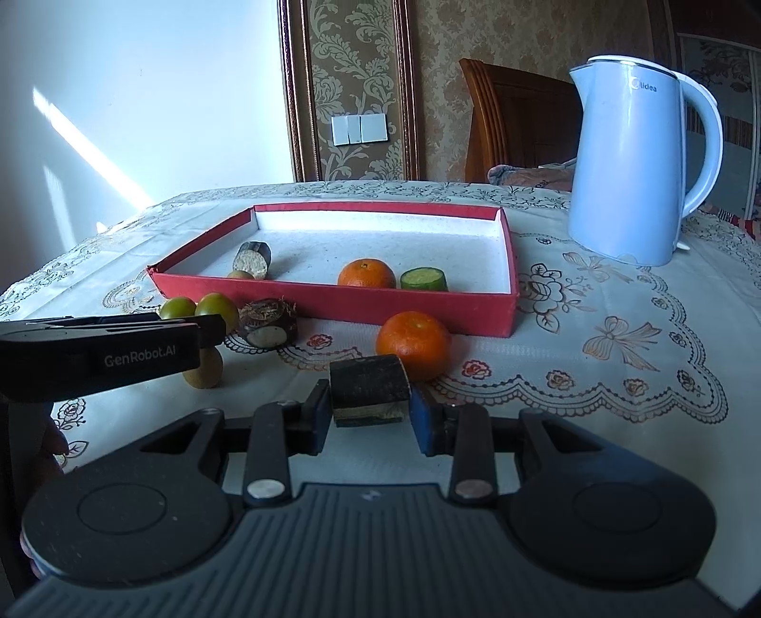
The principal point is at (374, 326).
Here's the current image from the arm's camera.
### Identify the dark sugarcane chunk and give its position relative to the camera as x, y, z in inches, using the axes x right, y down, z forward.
[0.0, 1.3, 5.3]

